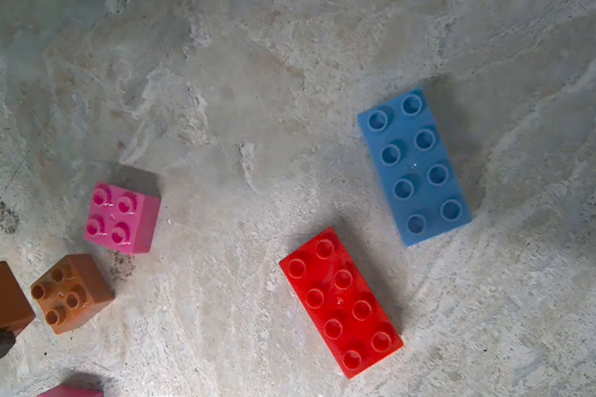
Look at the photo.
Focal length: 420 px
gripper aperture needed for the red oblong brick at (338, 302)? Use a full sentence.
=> The estimated width of the red oblong brick at (338, 302) is 1.2 inches.
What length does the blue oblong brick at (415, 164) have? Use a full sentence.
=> The maximum extent of the blue oblong brick at (415, 164) is roughly 2.4 inches.
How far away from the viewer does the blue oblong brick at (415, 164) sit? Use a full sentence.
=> The blue oblong brick at (415, 164) has a depth from the camera of 7.4 inches.
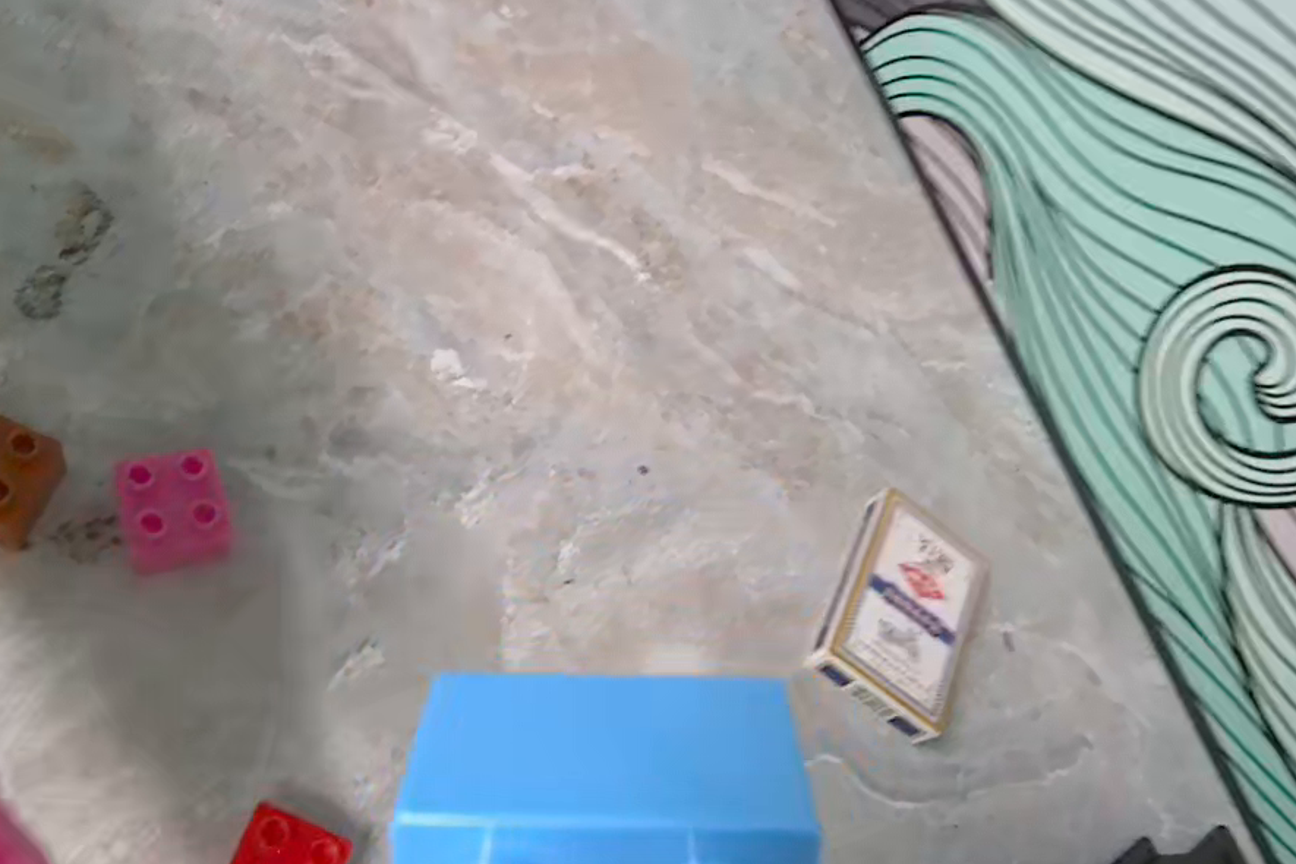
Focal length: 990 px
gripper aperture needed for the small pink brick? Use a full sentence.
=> The estimated width of the small pink brick is 1.4 inches.
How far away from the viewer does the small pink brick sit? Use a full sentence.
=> The small pink brick has a depth from the camera of 12.8 inches.
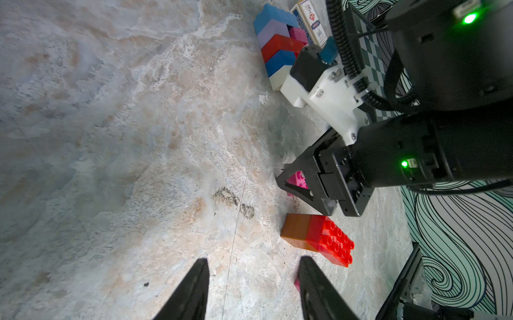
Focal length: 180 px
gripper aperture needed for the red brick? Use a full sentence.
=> The estimated width of the red brick is 1.4 inches.
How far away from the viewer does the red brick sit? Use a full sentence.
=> The red brick has a depth from the camera of 7.6 inches.
